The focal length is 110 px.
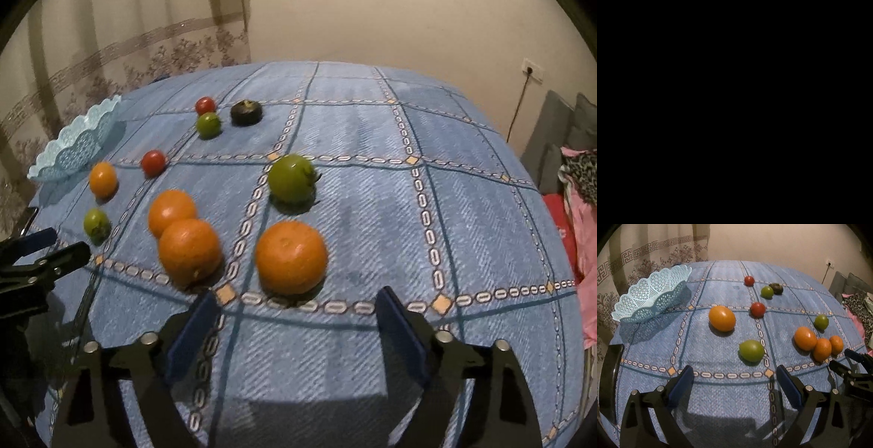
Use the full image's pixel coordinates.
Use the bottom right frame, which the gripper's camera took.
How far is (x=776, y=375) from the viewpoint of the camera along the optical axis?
0.108 meters

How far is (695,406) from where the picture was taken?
9.5cm

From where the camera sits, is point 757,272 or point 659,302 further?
point 757,272

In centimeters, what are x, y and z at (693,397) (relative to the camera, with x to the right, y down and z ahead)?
(-4.7, 6.9, 10.1)

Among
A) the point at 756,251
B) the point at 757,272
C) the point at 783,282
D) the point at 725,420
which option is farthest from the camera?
the point at 756,251

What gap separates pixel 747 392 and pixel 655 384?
0.119m

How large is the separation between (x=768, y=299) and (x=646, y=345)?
0.262 m

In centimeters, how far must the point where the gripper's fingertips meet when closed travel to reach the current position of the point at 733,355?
1.4

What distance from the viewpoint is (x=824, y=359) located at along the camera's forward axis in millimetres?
119

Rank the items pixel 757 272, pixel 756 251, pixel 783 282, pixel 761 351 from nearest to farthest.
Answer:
pixel 761 351 → pixel 783 282 → pixel 757 272 → pixel 756 251

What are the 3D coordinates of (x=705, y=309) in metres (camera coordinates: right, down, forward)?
(-0.052, -0.051, 0.185)

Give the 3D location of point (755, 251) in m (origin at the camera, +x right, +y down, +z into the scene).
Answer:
(0.217, -0.873, 0.803)

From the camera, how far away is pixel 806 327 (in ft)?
0.468

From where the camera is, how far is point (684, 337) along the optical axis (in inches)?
5.82

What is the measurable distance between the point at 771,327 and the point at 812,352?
0.283 ft

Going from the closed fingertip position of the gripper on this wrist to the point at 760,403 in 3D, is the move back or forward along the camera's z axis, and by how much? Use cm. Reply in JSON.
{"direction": "back", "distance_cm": 2.6}

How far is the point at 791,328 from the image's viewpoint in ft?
0.571

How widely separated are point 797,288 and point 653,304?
1.246 feet

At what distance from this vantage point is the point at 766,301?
8.50 inches

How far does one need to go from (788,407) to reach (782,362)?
0.064 m

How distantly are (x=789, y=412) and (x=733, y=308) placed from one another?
193mm

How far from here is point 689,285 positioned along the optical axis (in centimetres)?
24.3

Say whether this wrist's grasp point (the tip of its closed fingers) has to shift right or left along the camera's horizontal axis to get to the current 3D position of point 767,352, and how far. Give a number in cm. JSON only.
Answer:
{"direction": "right", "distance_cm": 4.8}

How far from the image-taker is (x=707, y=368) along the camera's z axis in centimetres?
12.5

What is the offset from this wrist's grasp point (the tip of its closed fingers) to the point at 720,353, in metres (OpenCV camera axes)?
(-0.018, -0.014, 0.009)

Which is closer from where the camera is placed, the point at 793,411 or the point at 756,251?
the point at 793,411

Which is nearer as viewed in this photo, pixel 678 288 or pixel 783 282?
pixel 678 288
